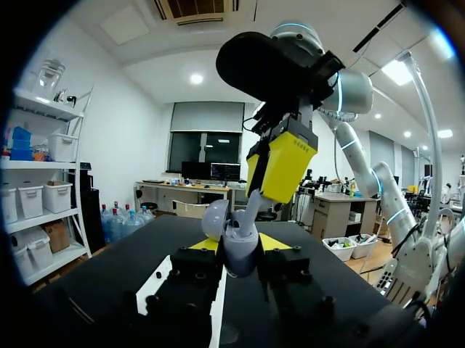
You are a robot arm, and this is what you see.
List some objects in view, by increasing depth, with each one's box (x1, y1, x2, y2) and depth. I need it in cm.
white storage bin: [323, 237, 356, 262], 117.6 cm
clear plastic bottle: [108, 208, 124, 243], 126.1 cm
clear plastic bottle: [123, 210, 145, 236], 133.9 cm
clear plastic bottle: [137, 206, 155, 223], 157.9 cm
computer monitor: [182, 162, 211, 180], 275.2 cm
computer monitor: [211, 163, 240, 181], 277.3 cm

